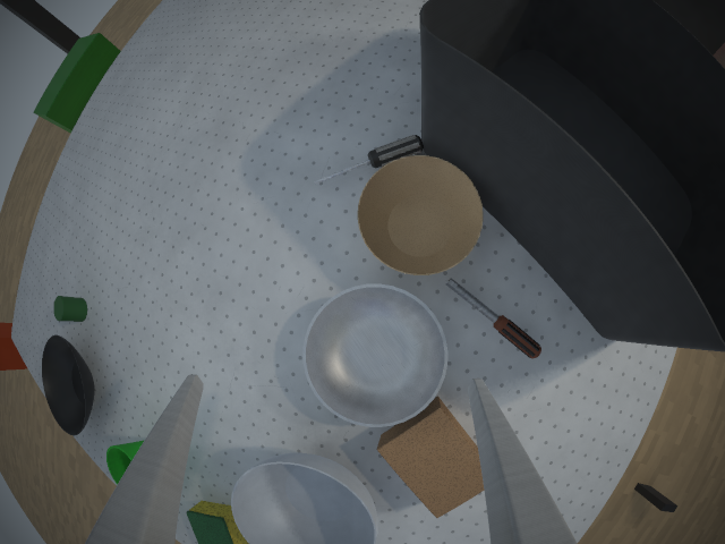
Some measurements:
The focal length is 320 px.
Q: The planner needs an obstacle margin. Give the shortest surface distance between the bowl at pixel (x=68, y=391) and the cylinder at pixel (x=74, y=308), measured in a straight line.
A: 2 centimetres
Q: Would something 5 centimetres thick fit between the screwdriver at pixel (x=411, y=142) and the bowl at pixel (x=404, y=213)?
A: no
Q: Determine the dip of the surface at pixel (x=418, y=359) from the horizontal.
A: 32 degrees
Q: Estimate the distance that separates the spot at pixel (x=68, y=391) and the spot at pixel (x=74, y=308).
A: 17 centimetres
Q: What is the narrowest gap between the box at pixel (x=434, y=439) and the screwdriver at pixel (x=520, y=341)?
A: 9 centimetres
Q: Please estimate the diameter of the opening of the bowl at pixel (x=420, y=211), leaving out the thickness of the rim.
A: 11 centimetres
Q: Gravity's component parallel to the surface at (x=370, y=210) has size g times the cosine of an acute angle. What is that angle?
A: 27 degrees
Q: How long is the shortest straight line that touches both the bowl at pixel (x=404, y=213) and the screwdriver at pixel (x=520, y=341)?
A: 2 centimetres
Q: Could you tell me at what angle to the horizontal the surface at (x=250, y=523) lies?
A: 81 degrees
